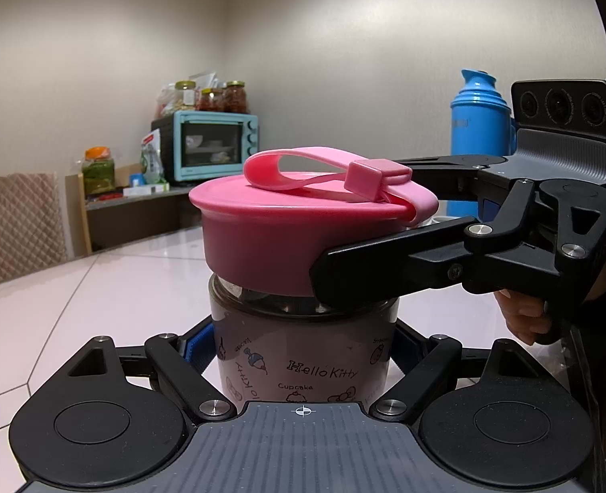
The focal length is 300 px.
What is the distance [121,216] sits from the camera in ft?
3.495

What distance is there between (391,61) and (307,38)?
41.6 centimetres

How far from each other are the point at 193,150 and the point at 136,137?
309 millimetres

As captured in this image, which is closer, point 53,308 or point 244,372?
point 244,372

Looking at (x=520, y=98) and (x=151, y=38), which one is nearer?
(x=520, y=98)

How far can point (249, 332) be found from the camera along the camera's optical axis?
0.095m

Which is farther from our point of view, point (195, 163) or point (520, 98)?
point (195, 163)

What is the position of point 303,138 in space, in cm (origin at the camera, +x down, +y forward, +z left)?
(-46.1, 122.9, -0.3)

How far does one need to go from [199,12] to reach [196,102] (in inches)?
25.81

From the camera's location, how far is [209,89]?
3.705 feet

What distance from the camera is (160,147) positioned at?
1.114 metres

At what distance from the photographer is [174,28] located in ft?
3.632

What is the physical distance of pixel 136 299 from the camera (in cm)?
32.1

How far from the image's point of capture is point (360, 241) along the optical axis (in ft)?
0.278

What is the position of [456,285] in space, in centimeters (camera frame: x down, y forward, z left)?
(5.2, 36.6, -20.7)

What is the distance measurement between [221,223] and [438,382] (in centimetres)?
7.9

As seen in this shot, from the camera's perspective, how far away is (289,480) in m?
0.038
